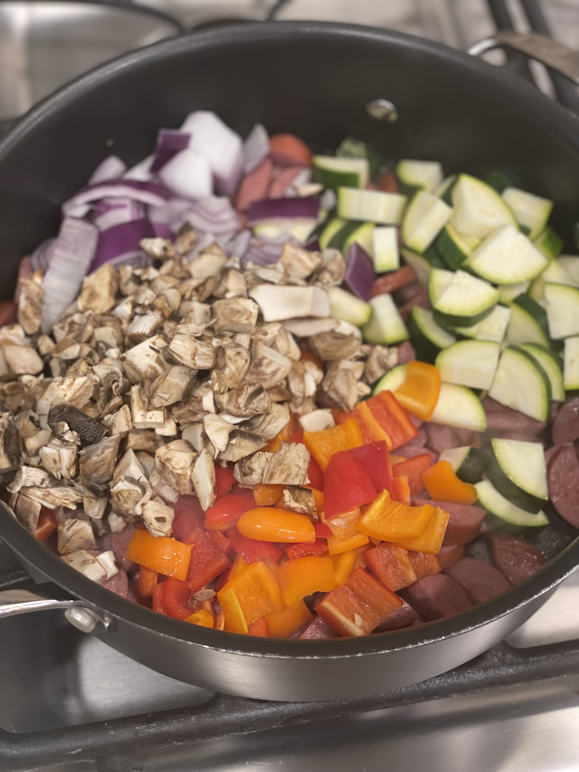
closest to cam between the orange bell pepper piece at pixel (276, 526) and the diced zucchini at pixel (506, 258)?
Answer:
orange bell pepper piece
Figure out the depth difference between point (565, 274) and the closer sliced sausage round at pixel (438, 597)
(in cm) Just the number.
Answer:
9.6
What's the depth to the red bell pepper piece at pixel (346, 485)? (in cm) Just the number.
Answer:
37.6
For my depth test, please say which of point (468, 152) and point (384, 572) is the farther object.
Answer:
point (468, 152)
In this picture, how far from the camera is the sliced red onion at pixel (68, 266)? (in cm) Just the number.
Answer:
46.2
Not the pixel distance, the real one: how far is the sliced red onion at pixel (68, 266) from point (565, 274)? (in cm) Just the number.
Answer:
24.6
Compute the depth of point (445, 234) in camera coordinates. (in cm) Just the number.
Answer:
47.4
